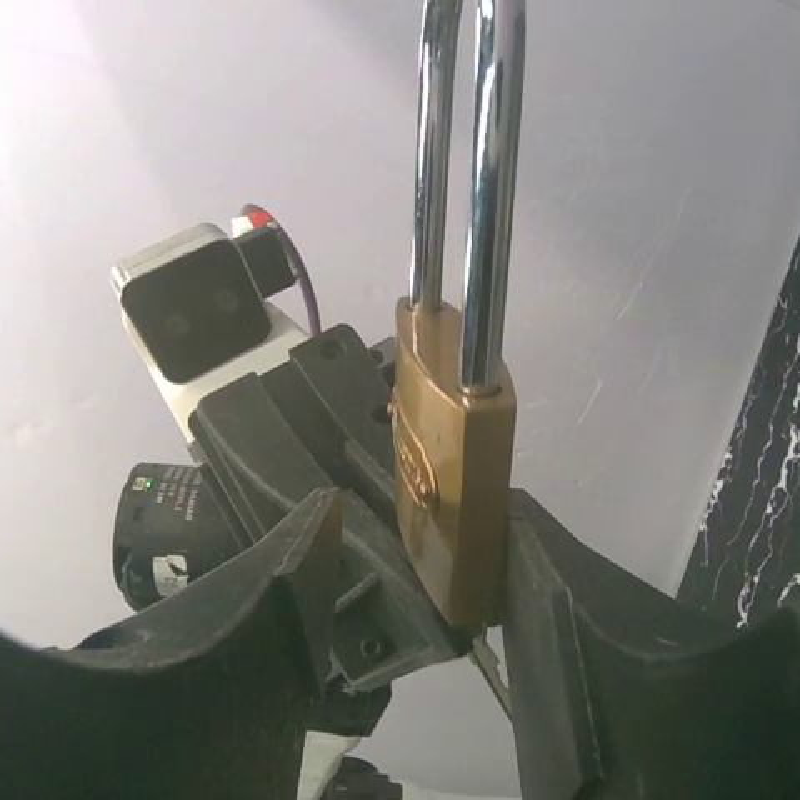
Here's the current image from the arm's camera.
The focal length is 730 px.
<question>Where's the padlock relative to the claw, left or right?</question>
<answer>In the photo, the padlock is found to the right of the gripper.</answer>
